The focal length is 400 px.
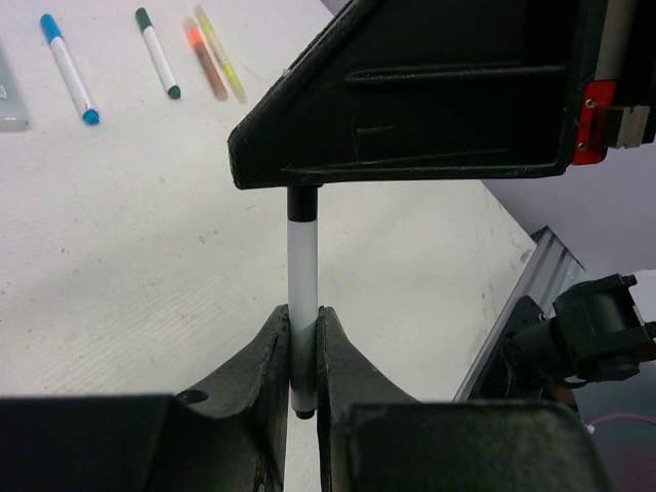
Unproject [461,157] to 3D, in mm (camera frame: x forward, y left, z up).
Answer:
(99, -32, 23)

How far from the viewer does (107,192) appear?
32.2cm

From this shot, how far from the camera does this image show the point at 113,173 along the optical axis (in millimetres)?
332

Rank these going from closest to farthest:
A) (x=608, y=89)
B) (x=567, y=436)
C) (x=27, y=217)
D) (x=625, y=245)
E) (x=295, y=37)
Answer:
(x=567, y=436)
(x=608, y=89)
(x=27, y=217)
(x=295, y=37)
(x=625, y=245)

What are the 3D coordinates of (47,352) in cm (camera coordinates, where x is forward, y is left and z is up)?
(25.2, 18.3, -6.6)

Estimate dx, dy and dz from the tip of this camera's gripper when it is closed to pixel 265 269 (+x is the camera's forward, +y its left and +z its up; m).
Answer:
(0.215, 0.054, 0.006)

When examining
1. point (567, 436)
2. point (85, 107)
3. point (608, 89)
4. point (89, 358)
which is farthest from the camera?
point (85, 107)

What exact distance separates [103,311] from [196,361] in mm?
74

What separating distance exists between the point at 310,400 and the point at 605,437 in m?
0.53

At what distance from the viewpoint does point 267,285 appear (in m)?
0.36

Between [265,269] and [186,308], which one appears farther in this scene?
[265,269]

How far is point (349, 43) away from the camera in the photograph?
93 millimetres

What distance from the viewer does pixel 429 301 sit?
1.482ft

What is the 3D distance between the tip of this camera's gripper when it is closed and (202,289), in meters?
0.20

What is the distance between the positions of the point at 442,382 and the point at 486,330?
0.361ft

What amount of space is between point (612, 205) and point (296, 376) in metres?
0.66

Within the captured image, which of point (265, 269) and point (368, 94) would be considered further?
point (265, 269)

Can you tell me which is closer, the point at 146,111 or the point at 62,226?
the point at 62,226

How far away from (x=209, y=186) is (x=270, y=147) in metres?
0.29

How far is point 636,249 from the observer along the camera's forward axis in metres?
0.61

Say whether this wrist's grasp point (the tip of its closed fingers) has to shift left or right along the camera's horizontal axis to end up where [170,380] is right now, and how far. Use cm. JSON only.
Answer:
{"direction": "left", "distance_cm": 10.7}

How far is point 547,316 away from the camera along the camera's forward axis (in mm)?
551

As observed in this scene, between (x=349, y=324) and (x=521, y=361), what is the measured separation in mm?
204

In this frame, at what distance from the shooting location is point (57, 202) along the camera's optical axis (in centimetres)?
29.9

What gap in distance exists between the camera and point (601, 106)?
9.1 centimetres

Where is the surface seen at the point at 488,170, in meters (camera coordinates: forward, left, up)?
(0.099, -0.038, 0.020)

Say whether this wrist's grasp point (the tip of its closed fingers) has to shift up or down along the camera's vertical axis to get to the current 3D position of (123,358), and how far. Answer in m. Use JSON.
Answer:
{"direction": "down", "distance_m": 0.050}
